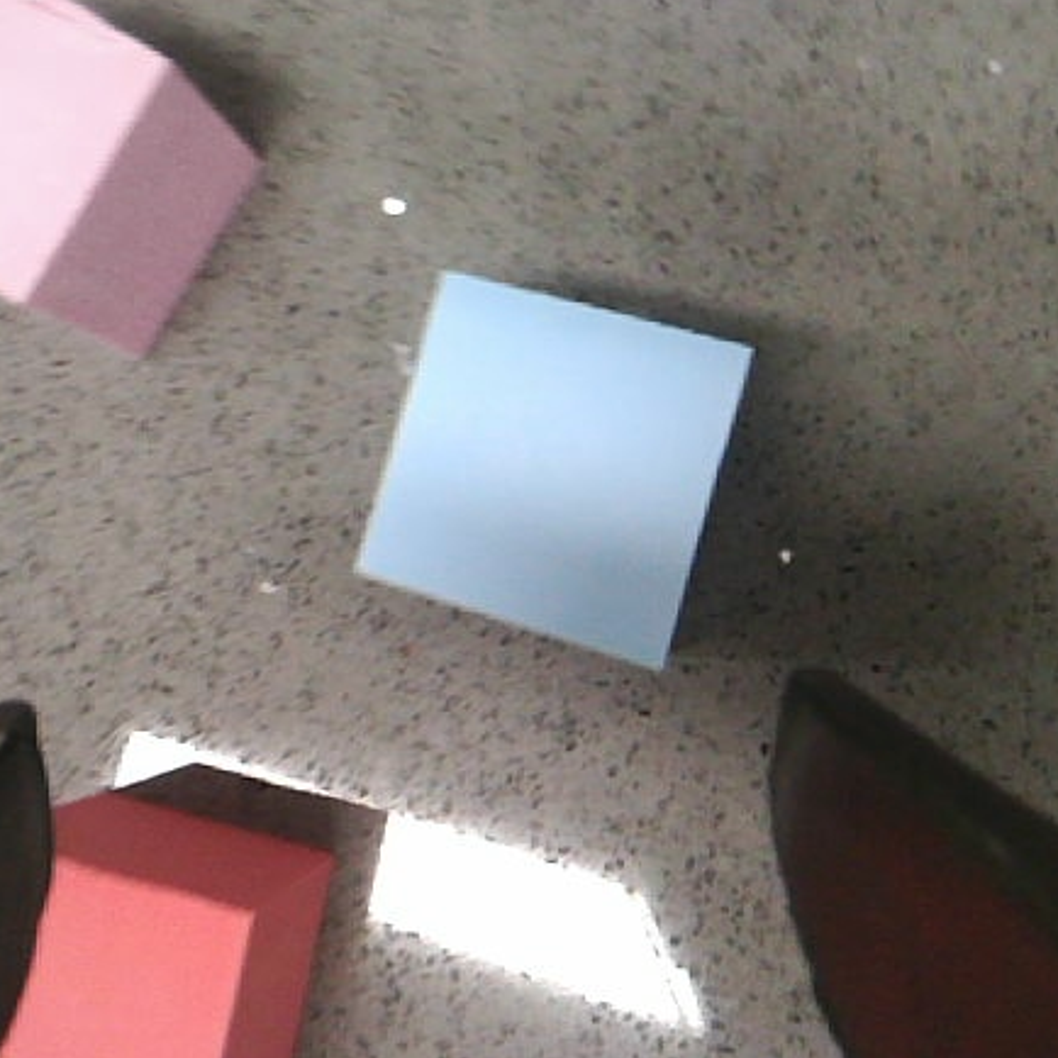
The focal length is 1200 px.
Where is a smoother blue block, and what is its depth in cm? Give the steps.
Position in the image: (561, 435)
Edge pixels: (509, 619), (597, 309)
Size in the image = sqrt((597 - 509)^2 + (619 - 309)^2) = 322 px
True size ≈ 5.9 cm
Depth = focal length * true size / size in the image = 1200 * 5.9 / 322 = 22.0 cm
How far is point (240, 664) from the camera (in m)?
0.29
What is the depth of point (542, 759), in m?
0.27
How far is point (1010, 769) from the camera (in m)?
0.25
